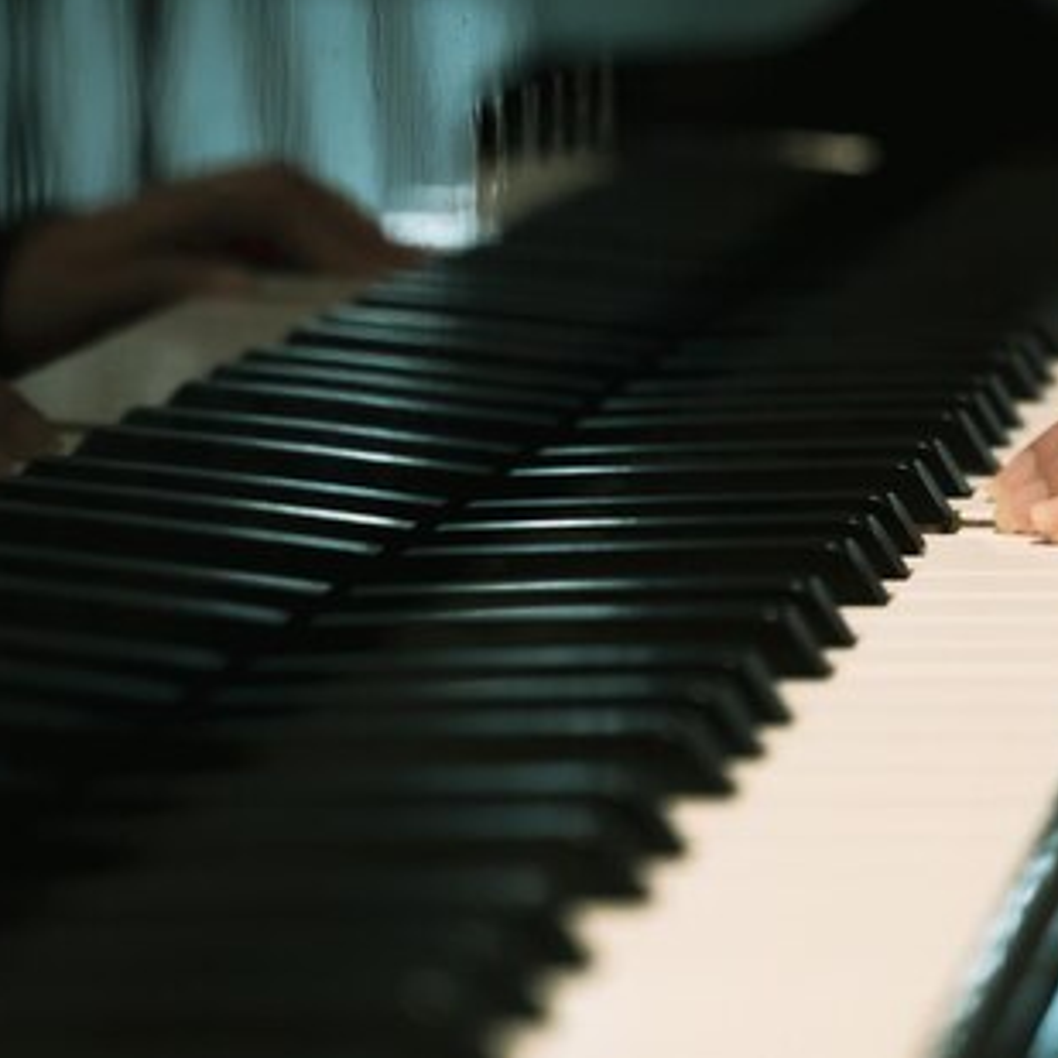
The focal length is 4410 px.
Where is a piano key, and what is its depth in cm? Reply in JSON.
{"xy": [505, 669], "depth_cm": 72.7}
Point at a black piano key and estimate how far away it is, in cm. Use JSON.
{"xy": [402, 830], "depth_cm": 65.4}
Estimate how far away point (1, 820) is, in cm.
66.8
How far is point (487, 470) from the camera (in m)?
0.87
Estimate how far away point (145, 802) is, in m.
0.67
